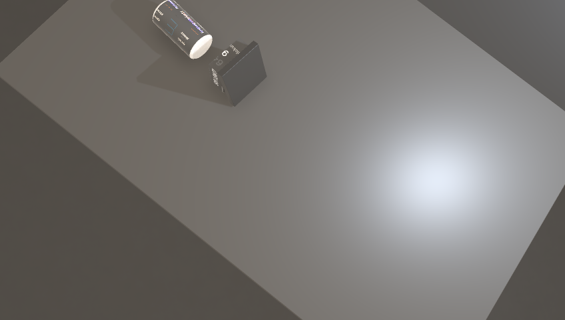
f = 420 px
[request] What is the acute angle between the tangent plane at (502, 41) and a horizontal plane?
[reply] 90 degrees
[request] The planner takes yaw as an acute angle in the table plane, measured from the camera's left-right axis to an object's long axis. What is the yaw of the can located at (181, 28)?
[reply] 44 degrees
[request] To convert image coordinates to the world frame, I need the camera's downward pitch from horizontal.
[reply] 76 degrees
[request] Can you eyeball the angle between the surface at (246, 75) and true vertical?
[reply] 19 degrees
